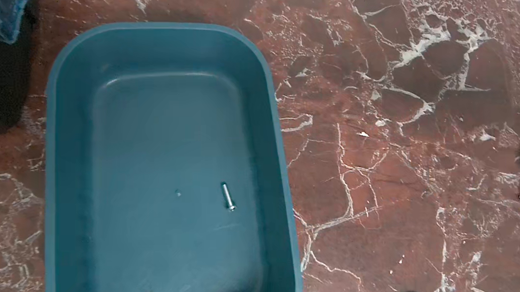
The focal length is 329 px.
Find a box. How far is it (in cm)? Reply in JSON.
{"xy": [66, 152], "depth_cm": 23.9}
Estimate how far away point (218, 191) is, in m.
0.304
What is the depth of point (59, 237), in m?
0.216
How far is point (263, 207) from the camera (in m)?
0.306
